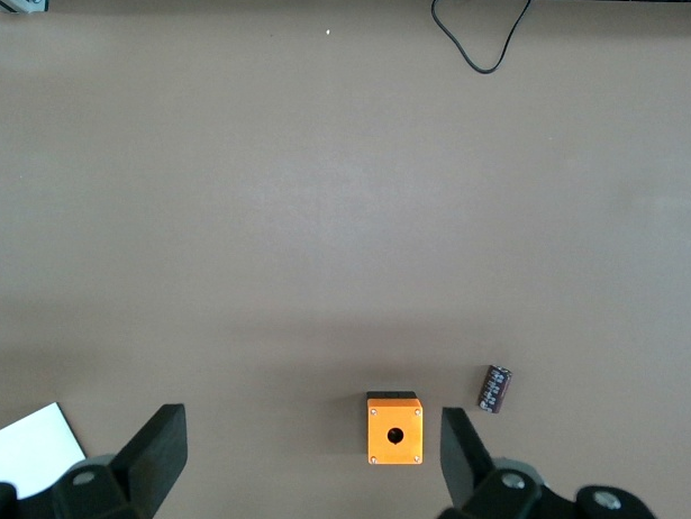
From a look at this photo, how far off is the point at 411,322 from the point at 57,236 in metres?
0.533

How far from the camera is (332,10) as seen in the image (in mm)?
615

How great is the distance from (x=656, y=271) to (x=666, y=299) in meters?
0.044

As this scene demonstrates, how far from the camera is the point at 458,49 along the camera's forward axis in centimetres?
61.6

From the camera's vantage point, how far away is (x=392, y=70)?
618 millimetres

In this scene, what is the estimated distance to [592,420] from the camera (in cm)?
63.6

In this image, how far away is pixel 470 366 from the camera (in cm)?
63.4

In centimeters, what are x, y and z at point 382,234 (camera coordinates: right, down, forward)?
(5.3, -3.6, 62.8)

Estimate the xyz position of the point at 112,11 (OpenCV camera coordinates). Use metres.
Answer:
(-0.333, -0.355, 0.618)

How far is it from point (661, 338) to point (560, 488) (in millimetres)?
267

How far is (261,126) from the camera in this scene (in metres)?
0.623

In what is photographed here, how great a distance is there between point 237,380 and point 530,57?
0.629m

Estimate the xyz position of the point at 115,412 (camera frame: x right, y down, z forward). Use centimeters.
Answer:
(-34.3, 22.8, 64.2)

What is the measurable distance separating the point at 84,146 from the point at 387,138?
1.436 ft

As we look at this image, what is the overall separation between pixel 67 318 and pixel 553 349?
0.715 metres

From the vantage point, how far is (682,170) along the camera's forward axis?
620mm

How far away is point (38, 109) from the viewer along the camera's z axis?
0.625 m

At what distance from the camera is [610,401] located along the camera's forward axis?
63.4 centimetres
